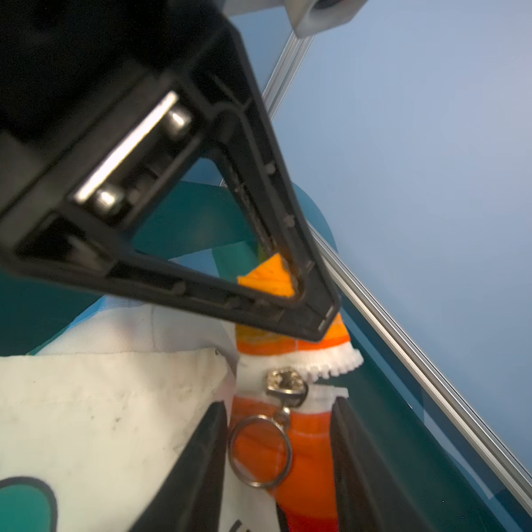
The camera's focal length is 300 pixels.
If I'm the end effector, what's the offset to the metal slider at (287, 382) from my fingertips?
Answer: 0.5cm right / 1.1cm up / 0.2cm forward.
